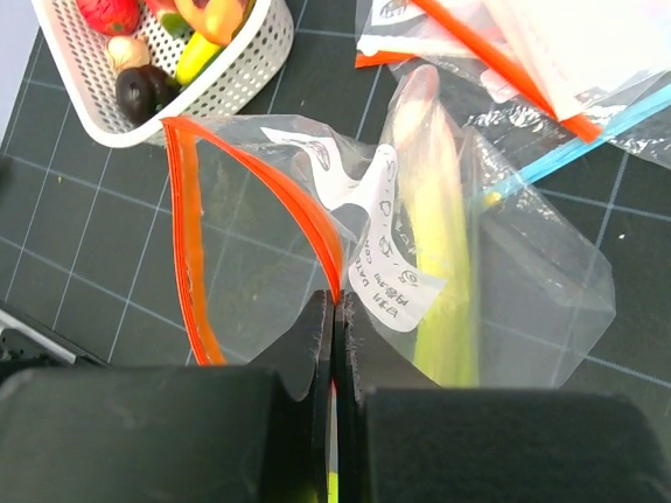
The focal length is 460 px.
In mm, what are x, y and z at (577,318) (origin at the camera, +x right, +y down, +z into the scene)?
(174, 48, 323)

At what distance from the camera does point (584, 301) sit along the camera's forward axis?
0.323 metres

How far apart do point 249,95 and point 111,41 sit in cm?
19.2

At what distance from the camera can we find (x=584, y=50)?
33.2 cm

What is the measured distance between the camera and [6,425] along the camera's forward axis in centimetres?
3.2

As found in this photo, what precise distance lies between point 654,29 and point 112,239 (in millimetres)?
548

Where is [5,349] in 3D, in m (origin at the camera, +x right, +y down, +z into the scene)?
(-0.408, 0.121, 0.568)

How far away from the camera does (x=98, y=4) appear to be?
0.499 m

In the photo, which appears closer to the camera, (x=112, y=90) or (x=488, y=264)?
(x=488, y=264)

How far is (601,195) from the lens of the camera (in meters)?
0.327

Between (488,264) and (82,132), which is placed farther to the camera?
(82,132)

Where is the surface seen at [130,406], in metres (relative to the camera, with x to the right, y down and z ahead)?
(-0.015, 0.011, 0.033)

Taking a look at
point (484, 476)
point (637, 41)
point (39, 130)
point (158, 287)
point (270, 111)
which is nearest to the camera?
point (484, 476)

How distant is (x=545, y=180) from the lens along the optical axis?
34.4 cm

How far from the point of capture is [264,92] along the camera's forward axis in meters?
0.465

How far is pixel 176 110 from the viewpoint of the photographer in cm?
39.4

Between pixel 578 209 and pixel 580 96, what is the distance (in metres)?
0.081

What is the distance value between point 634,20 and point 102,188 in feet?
1.810

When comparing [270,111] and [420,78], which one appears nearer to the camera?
[420,78]

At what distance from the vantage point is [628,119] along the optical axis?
31.8 cm

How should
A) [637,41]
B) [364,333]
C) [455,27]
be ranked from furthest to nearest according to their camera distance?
[455,27] → [637,41] → [364,333]

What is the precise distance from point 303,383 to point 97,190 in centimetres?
56.0

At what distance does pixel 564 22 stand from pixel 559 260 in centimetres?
18.3
